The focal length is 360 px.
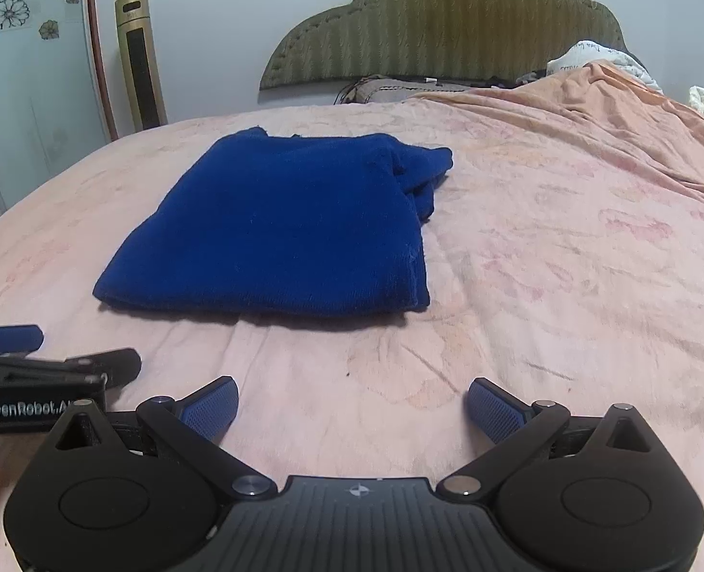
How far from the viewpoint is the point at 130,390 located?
150mm

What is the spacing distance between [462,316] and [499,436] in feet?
0.285

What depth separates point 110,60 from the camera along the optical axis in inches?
42.25

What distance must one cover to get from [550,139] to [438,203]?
0.933 feet

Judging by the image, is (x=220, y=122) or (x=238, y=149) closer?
(x=238, y=149)

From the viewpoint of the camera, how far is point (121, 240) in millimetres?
276

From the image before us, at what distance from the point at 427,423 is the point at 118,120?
1774mm

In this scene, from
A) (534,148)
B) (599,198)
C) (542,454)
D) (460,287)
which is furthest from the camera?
(534,148)

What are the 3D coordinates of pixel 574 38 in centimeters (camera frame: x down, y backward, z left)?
(-118.2, -114.1, -103.7)

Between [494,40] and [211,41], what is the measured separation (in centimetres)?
117.7

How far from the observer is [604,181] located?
310mm

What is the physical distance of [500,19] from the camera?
3.667ft

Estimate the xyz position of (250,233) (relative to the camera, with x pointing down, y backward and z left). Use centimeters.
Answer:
(-3.3, -21.3, 6.3)

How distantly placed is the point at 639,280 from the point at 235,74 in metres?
1.521

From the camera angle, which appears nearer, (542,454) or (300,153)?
(542,454)

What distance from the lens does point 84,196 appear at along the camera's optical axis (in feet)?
1.285

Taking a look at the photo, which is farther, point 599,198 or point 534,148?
point 534,148

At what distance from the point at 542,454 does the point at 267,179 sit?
0.245 m

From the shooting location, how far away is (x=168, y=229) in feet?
0.723

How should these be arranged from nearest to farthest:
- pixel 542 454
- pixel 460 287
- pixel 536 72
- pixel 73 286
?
pixel 542 454, pixel 460 287, pixel 73 286, pixel 536 72

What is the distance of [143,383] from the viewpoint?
155 millimetres

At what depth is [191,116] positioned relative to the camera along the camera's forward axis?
1323 millimetres

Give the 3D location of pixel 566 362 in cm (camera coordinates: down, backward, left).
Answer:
(3.5, -14.3, -10.0)
